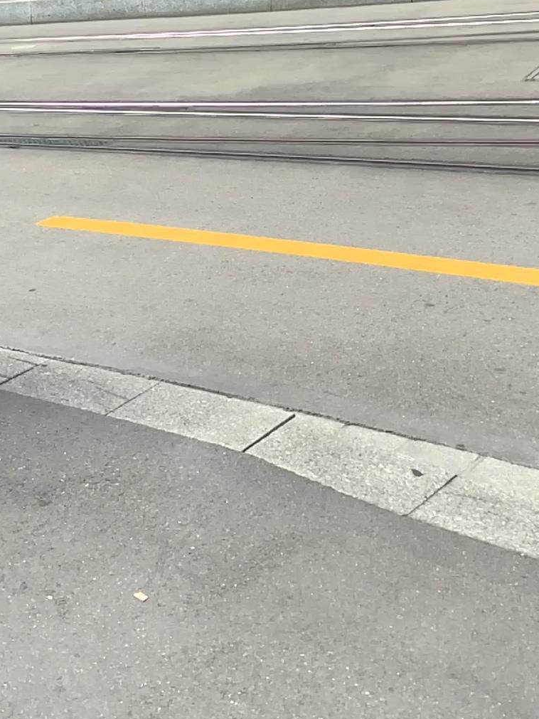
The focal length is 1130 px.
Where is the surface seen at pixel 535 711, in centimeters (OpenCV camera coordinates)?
(47, 62, 204)

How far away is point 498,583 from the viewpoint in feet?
7.90

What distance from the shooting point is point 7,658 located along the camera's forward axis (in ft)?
7.51

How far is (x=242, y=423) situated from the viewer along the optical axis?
319cm

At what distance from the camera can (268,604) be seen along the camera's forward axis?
7.83 feet

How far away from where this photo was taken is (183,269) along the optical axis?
15.3 ft

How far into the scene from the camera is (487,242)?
4.60 meters

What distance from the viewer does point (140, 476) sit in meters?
2.91

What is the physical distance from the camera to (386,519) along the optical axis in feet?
8.78

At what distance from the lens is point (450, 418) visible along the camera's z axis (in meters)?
3.19

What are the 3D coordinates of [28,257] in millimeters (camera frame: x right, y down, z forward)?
(-1057, -447, 5006)

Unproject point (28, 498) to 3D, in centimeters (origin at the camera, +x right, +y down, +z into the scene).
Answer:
(-59, 34, 285)
